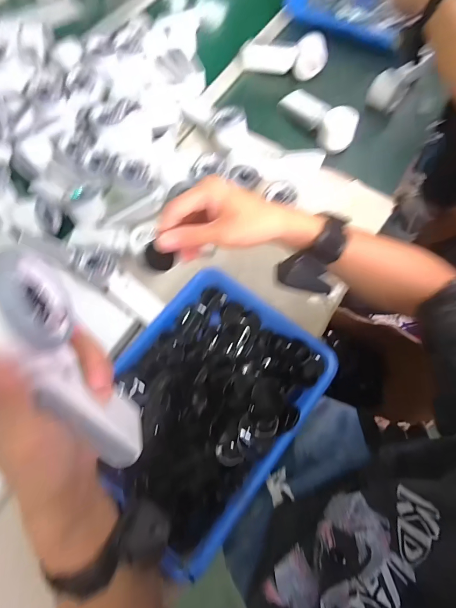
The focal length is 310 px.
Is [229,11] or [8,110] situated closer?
[8,110]

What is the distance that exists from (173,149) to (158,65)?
23.2 cm

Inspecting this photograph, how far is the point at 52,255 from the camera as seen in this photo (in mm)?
500

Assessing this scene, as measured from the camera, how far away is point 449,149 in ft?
2.445

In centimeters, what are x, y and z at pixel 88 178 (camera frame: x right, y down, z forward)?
(-23.5, -21.2, 53.0)

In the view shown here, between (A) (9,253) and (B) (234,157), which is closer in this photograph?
(A) (9,253)

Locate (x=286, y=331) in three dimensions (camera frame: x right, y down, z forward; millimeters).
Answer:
(87, 40, 464)

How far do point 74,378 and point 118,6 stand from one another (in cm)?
109.7

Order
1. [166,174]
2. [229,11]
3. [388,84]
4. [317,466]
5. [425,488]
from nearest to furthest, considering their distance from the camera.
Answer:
[425,488]
[317,466]
[166,174]
[388,84]
[229,11]

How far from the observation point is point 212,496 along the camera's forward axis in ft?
1.233

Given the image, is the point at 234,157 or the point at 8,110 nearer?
the point at 234,157

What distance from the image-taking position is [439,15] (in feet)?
1.597

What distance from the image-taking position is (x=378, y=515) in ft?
1.157

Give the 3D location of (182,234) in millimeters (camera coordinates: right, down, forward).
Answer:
(-45, -68, 307)

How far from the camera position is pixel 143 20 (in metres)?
0.676

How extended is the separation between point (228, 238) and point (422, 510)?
0.305 metres

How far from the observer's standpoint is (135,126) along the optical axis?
0.606 metres

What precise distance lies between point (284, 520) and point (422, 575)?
26.8cm

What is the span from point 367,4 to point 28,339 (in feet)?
3.397

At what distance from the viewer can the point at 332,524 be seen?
397 millimetres

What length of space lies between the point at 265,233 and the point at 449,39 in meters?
0.480

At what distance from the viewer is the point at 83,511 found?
221 mm

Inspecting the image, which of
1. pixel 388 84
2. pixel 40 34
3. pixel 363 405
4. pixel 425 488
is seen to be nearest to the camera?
pixel 425 488
